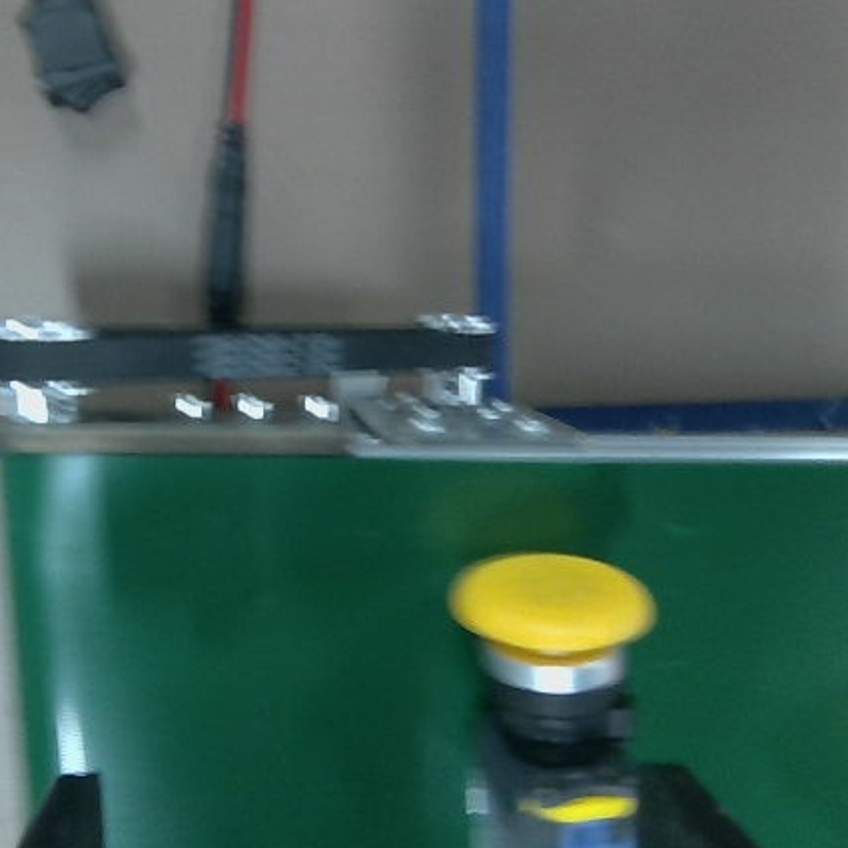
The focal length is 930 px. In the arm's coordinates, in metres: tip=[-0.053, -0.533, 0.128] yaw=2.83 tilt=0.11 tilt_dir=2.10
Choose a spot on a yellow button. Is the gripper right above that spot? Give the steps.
Yellow button: at (557, 607)
Where the gripper would land: (323, 656)
Gap right in the image ≈ 0.051 m
Gap up in the image ≈ 0.015 m
Image right, in the arm's axes = (cos(yaw), sin(yaw)) = (cos(2.83), sin(2.83)) = (-0.952, 0.307)
Image up, in the arm's axes = (-sin(yaw), cos(yaw)) = (-0.307, -0.952)
Move = gap right · image right + gap up · image up = 0.051 · (-0.952, 0.307) + 0.015 · (-0.307, -0.952) = (-0.053, 0.001) m
New position = tip + move = (-0.053, -0.533) + (-0.053, 0.001) = (-0.106, -0.532) m
Length of the move = √((-0.053)² + 0.001²) = 0.053 m
Lined up (within 0.02 m)? 0.053 ≥ 0.02, so no
